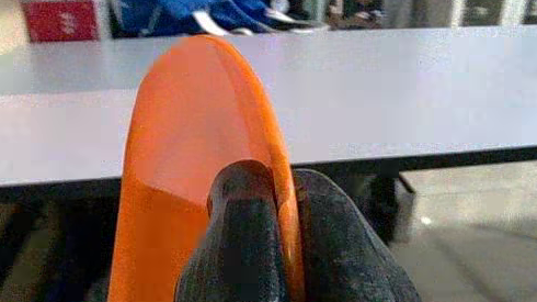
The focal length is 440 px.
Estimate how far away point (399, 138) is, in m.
0.405
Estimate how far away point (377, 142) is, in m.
0.396
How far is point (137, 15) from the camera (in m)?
1.058
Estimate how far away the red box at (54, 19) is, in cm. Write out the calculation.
Real size ≈ 16.8 cm
Opposite edges: (26, 21), (107, 17)
Size in pixels = √((107 − 26)² + (21 − 17)²) = 81 px
Distance from the camera = focal length × real size / size in pixels = 440 × 16.8 / 81 = 91.3 cm
